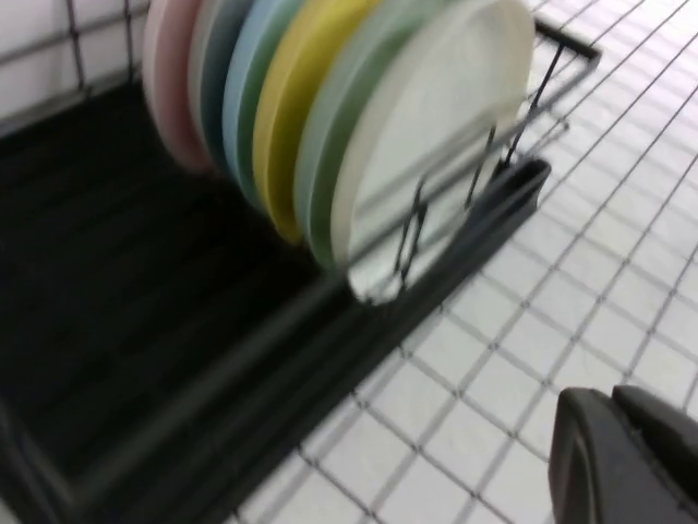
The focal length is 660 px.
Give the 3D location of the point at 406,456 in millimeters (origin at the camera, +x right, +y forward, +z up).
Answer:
(32, 394, -112)

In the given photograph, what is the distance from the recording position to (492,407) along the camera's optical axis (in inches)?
16.83

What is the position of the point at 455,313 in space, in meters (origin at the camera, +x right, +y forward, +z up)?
(0.073, 0.468, -0.032)

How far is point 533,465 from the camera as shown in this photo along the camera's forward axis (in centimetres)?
40.4

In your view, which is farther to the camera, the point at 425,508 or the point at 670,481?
the point at 425,508

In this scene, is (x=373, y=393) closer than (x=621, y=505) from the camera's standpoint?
No

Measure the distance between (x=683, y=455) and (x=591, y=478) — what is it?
1.4 centimetres

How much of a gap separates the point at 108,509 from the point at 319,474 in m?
0.114

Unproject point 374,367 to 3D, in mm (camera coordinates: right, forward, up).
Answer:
(15, 427, -64)

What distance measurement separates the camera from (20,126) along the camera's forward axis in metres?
0.480

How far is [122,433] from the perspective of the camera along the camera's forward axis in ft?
1.177

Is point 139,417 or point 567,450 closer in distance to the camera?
point 567,450

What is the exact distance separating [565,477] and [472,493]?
11.67 inches

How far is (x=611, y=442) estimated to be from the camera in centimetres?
9.2

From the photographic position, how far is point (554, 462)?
11.6cm

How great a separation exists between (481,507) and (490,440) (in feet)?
0.142

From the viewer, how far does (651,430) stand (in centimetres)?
9.7

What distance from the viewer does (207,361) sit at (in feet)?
1.307

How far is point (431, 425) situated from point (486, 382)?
5.3 cm

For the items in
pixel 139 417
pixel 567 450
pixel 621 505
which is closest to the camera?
pixel 621 505

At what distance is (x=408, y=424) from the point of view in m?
0.408

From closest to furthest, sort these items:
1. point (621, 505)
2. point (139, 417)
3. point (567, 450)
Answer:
1. point (621, 505)
2. point (567, 450)
3. point (139, 417)

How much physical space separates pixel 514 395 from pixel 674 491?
0.366 m
